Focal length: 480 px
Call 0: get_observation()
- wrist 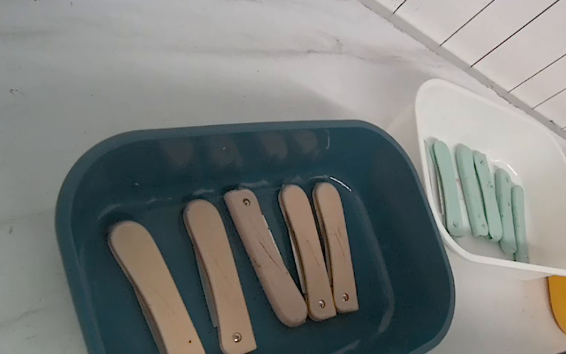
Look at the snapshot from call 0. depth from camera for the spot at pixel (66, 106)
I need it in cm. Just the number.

32.7

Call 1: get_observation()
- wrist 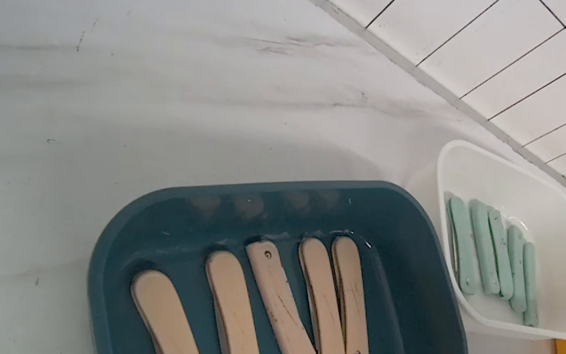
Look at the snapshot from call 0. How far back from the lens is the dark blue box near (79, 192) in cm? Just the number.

24.9

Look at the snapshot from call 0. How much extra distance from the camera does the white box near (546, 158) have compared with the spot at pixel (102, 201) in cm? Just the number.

21.5

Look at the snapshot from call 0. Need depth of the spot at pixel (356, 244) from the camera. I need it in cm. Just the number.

38.9

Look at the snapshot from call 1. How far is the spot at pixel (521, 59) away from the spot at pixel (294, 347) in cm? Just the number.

41.7

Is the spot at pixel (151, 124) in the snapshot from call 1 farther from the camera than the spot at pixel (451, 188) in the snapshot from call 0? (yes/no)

no

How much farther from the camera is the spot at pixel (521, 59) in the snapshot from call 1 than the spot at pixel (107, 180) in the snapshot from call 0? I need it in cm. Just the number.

25.3

